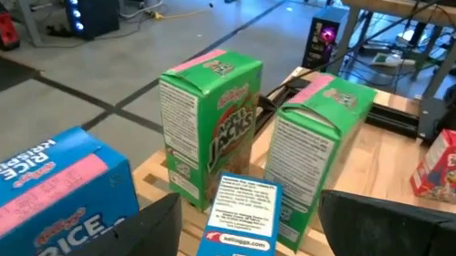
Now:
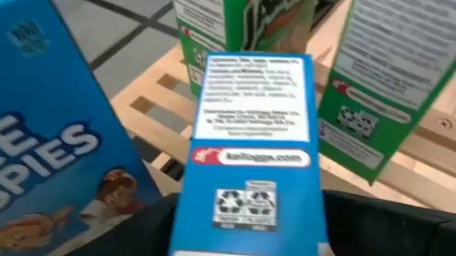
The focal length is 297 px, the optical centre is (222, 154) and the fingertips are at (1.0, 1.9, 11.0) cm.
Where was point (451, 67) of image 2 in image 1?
[320, 185]
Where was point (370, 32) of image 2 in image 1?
[280, 164]
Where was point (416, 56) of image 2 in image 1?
[303, 179]
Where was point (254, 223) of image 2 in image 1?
out of view
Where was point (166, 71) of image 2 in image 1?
[150, 171]
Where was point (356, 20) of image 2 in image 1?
[272, 157]
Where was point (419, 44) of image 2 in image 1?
[303, 173]
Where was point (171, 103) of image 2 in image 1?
[152, 194]
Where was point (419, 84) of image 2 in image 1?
[307, 192]
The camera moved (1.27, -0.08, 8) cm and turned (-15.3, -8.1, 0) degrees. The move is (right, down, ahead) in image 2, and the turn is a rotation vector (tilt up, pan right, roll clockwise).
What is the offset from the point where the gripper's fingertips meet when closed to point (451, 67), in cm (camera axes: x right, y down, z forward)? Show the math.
Match in image 1: (320, 185)
Lens distortion: small
Corrected for the turn = (320, 185) rotated by (15.3, 8.1, 0) degrees = (370, 104)
Parallax in x = 370 − 451 = -81 px
Pixels from centre = 370 − 222 = 148 px
Depth = (focal length × move right − pixels from centre × move ahead) ÷ parallax = (297 × 1.27 − 148 × 8) ÷ (-81) = (377.19 − 1184) ÷ (-81) = -806.81 ÷ (-81) = 10.0 cm
Right of the camera ≈ 7.9 cm
Down from the camera ≈ -2.9 cm
Offset = (right, down, depth) − fingertips = (7.9, -2.9, 10.0) − (1.0, 1.9, 11.0) = (6.9, -4.8, -1.0) cm
Would closing now pinch that exact spot? no
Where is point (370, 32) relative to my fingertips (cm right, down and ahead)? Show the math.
Match in image 1: (280, 164)
Lens distortion: small
Corrected for the turn = (280, 164) rotated by (15.3, 8.1, 0) degrees = (328, 82)
Parallax in y = 82 − 32 = 50 px
Pixels from centre = 82 − 154 = -72 px
Depth = (focal length × move down − pixels from centre × move ahead) ÷ parallax = (297 × (-0.08) − (-72) × 8) ÷ 50 = (-23.76 − (-576)) ÷ 50 = 552.24 ÷ 50 = 11.0 cm
Right of the camera = (x − centre x) × depth ÷ focal length = (370 − 222) × 11.0 ÷ 297 = 5.5 cm
Down from the camera = (y − centre y) × depth ÷ focal length = (32 − 154) × 11.0 ÷ 297 = -4.5 cm
Offset = (right, down, depth) − fingertips = (5.5, -4.5, 11.0) − (1.0, 1.9, 11.0) = (4.5, -6.4, 0.0) cm
Would closing now pinch that exact spot? no
